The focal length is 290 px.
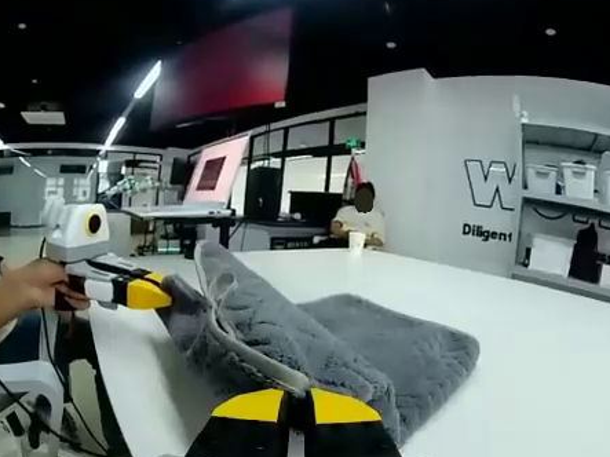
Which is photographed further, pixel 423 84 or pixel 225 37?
pixel 423 84

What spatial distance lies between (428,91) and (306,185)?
8.265ft

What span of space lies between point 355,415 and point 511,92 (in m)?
3.309

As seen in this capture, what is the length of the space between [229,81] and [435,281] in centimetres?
84.5

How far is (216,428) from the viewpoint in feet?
0.224

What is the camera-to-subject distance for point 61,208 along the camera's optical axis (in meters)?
0.251

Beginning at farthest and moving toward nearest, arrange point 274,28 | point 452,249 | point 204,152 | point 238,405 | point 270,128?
point 270,128
point 452,249
point 204,152
point 274,28
point 238,405

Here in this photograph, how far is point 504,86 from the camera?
87.18 inches

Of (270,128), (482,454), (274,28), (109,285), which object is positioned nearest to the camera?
(482,454)

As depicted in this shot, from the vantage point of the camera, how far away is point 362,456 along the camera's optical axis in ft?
0.187

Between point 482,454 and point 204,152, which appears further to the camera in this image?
point 204,152

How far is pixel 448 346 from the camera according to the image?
26.5 centimetres

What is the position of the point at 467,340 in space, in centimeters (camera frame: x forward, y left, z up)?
(26.6, -18.0, -11.7)

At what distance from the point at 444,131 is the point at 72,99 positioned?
5414 millimetres

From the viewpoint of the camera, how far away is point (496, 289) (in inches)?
27.63

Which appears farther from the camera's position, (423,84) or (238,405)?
(423,84)

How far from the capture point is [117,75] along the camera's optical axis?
115.95 inches

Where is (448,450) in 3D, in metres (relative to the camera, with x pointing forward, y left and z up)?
(0.141, -0.105, -0.151)

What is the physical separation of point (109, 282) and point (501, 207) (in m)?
2.952

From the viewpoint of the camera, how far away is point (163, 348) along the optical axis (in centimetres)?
25.4

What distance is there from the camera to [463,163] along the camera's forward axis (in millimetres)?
2589

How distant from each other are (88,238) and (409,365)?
1.223ft

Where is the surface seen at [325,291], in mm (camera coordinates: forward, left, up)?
(556, -41, -121)
